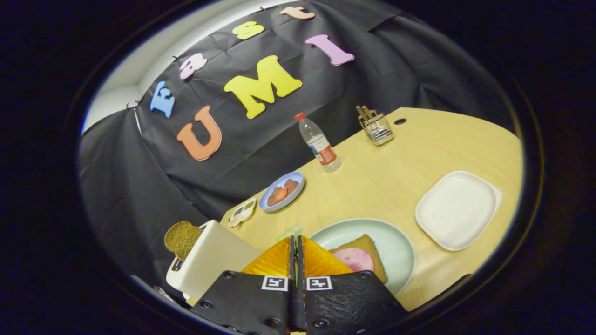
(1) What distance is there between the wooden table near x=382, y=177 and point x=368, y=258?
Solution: about 241 millimeters
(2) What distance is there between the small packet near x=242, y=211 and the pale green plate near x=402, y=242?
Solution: about 624 millimeters
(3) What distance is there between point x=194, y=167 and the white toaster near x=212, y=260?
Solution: about 830 millimeters
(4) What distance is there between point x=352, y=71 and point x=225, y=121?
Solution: about 791 millimeters
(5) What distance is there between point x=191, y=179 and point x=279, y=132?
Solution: about 658 millimeters
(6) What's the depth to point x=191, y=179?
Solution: about 758 millimeters
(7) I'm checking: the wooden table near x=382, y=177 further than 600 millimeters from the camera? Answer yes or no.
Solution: no
